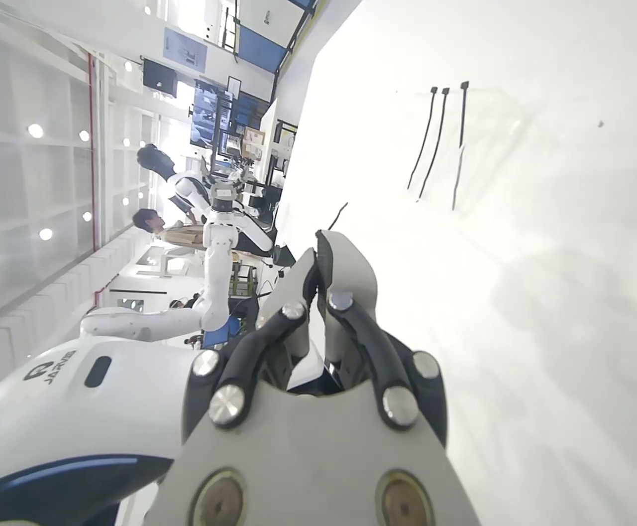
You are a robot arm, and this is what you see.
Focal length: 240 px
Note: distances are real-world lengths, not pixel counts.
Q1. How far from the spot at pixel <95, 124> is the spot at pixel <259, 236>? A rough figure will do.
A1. 5.40 meters

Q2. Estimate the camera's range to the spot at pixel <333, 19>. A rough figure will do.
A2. 2.33 meters

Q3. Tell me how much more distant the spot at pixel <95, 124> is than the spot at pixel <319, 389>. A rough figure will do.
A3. 4.00 meters

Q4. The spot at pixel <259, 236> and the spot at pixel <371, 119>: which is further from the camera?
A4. The spot at pixel <259, 236>

